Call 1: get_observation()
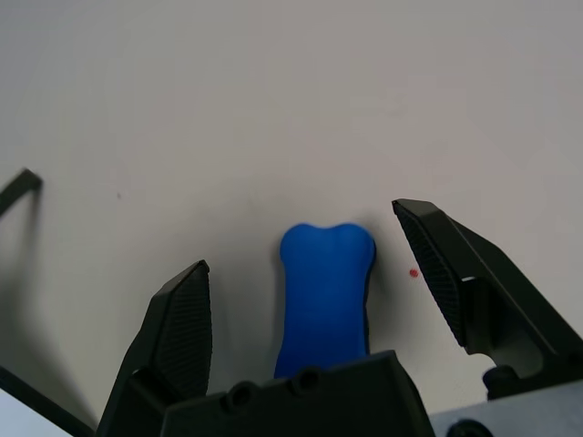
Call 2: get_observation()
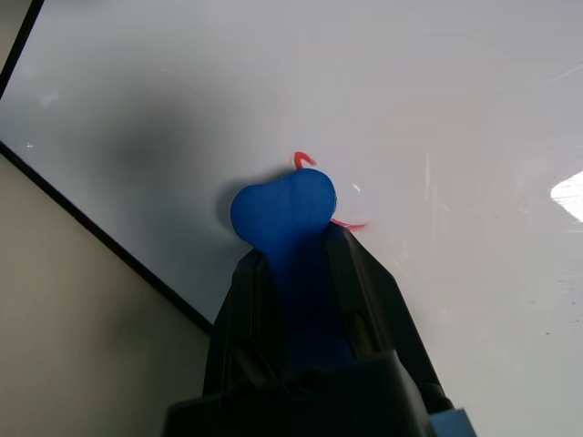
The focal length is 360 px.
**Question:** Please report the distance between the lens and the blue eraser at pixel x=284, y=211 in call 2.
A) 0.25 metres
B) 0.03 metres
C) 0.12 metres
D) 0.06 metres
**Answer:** C

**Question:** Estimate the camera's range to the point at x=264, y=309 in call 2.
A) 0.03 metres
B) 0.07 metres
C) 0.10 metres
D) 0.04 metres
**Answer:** C

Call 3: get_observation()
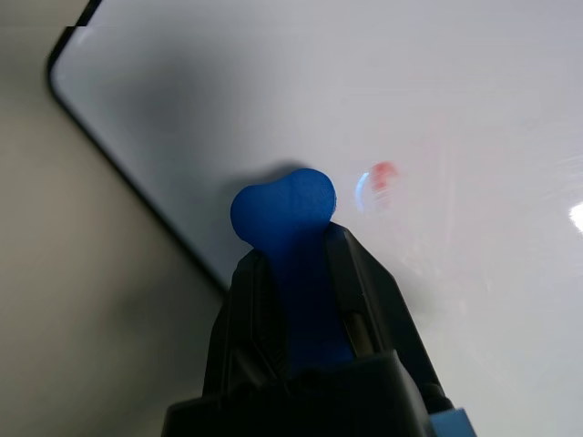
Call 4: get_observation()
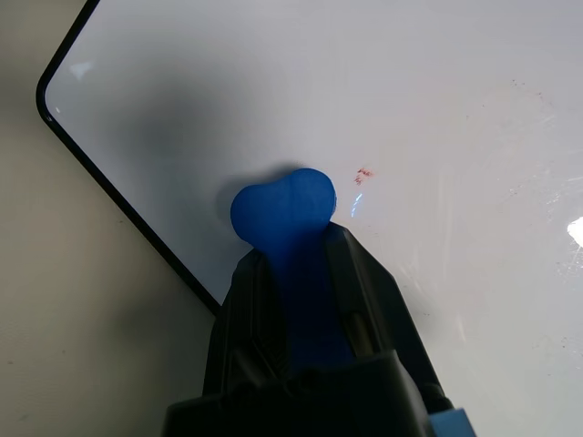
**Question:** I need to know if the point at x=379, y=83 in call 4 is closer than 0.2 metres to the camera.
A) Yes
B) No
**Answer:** A

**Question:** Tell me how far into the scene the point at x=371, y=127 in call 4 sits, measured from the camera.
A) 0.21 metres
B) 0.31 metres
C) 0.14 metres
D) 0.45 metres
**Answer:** C

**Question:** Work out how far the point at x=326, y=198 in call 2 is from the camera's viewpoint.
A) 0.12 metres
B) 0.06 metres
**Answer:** A

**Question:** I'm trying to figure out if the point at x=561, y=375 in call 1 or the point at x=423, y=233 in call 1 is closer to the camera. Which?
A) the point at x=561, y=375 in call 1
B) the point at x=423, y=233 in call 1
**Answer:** A

